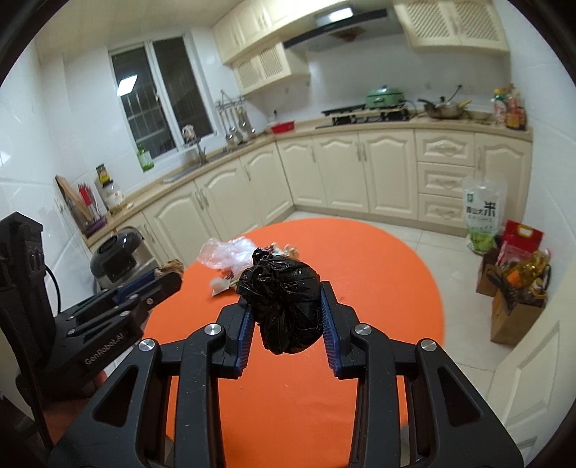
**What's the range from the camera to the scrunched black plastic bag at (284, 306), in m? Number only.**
0.11

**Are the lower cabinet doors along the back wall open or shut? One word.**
Shut

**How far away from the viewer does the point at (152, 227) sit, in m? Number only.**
1.29

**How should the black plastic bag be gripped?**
Gently pinch its middle

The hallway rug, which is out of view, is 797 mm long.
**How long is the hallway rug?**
The hallway rug is 797 mm long.

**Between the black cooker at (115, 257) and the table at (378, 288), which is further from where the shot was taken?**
black cooker

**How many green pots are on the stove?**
Just one

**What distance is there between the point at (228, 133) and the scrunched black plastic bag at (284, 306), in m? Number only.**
2.42

